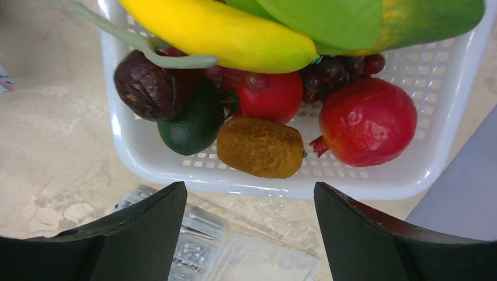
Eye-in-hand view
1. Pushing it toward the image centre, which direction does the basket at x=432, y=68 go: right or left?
left
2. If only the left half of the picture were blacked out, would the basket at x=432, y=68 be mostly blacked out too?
no
